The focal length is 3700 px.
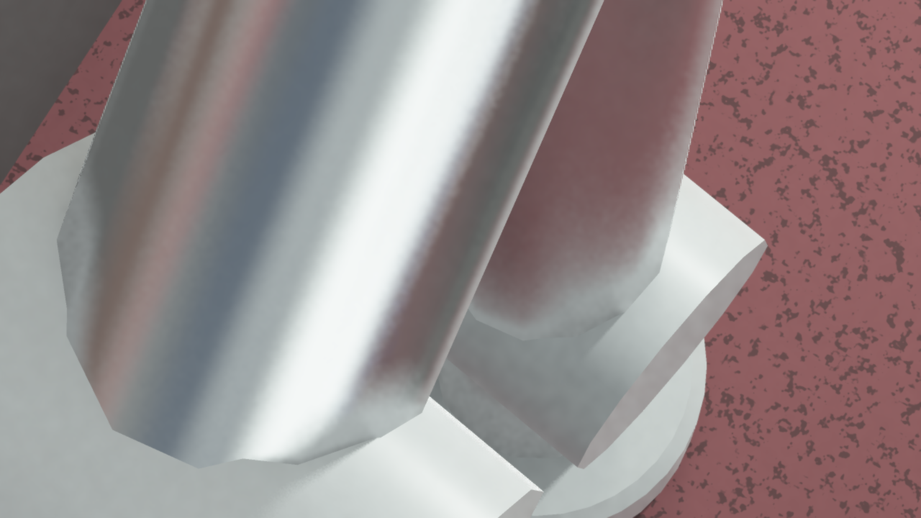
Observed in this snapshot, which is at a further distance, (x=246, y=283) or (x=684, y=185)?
(x=684, y=185)

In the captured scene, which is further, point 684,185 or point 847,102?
point 847,102

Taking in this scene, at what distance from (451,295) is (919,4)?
1.973ft

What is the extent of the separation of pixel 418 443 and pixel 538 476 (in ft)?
1.65

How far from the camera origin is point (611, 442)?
0.89m

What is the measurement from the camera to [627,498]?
98.6 centimetres

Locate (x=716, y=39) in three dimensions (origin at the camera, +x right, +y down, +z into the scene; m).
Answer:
(0.073, -0.063, 1.051)

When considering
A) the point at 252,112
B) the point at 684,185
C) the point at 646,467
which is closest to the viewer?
the point at 252,112

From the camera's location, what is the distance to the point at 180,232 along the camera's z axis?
460 millimetres

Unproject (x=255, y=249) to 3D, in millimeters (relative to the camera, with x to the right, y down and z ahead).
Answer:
(-25, -1, 457)

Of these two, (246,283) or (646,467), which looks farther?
(646,467)

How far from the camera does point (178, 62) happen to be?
457 mm

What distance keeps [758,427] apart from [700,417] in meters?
0.02

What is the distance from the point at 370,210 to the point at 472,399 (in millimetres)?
488

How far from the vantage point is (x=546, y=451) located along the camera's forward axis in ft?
3.21

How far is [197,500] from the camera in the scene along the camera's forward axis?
46.9 centimetres

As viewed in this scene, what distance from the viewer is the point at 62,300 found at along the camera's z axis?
47.5 cm

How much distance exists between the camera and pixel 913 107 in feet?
3.44

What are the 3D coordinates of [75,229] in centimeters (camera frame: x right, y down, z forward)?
(-5.0, -0.4, 47.6)

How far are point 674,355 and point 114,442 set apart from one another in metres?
0.42

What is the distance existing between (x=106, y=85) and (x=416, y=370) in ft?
1.91

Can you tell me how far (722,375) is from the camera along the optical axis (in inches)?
40.46

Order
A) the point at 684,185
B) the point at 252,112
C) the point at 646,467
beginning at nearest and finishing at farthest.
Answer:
the point at 252,112 → the point at 684,185 → the point at 646,467
